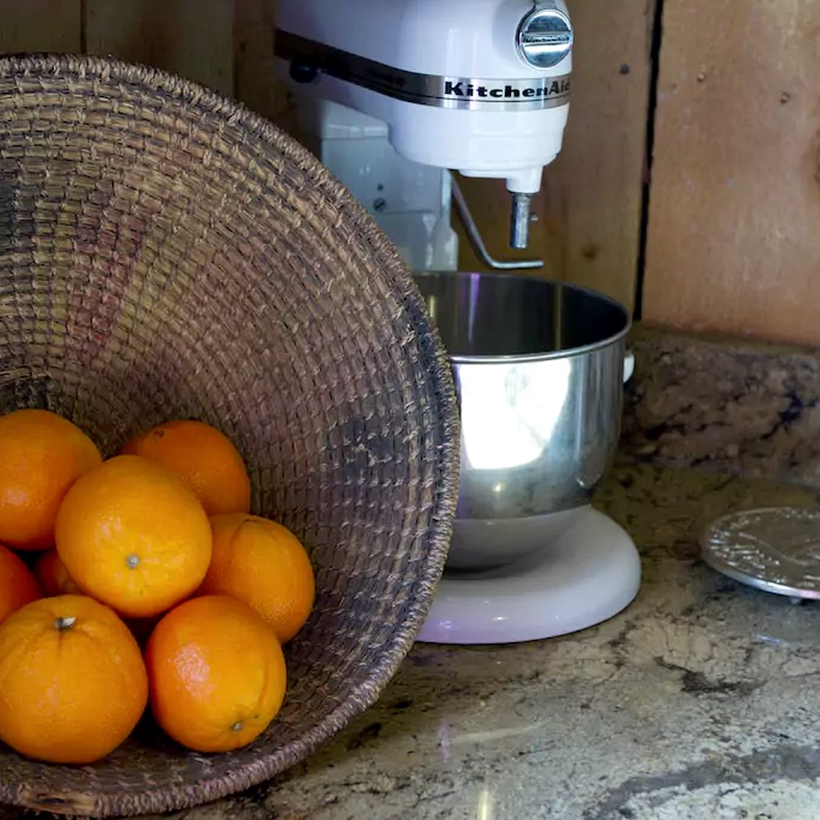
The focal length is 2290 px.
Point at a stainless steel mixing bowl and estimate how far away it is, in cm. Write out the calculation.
Pixel: (526, 403)
Opposite edges: (521, 556), (530, 278)
Apparent size = sqrt((530 - 521)^2 + (556 - 278)^2) = 278 px
Actual size: about 17.0 cm
Distance = focal length * actual size / apparent size = 2290 * 17.0 / 278 = 140.0 cm
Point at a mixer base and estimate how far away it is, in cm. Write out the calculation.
Pixel: (541, 589)
Opposite edges: (418, 638), (636, 554)
Apparent size = sqrt((636 - 418)^2 + (638 - 554)^2) = 234 px
Actual size: about 14.7 cm
Distance = focal length * actual size / apparent size = 2290 * 14.7 / 234 = 143.9 cm
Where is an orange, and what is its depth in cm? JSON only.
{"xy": [62, 682], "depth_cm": 117.2}
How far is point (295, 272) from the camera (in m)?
1.335
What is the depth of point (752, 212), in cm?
165.8
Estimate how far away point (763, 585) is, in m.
1.487
